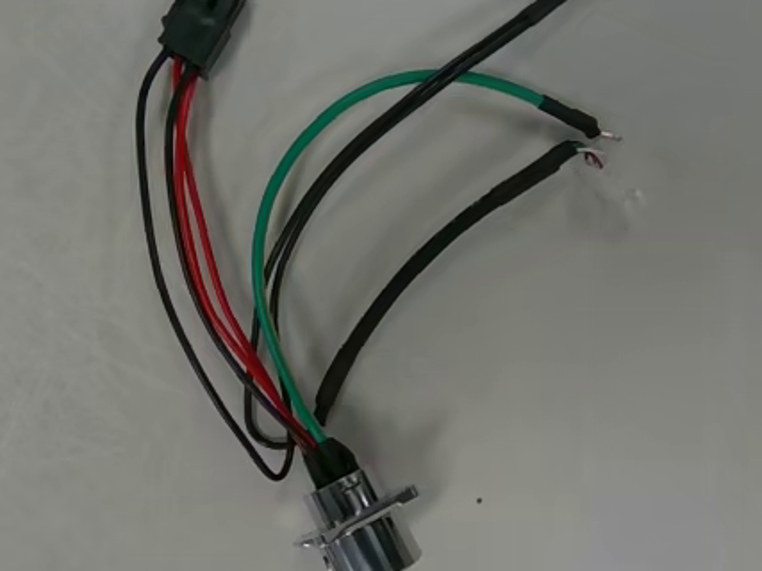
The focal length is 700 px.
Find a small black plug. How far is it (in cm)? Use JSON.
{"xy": [202, 9], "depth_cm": 17.0}
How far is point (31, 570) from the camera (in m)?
0.209
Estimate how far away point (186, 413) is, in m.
0.201
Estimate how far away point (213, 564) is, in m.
0.211
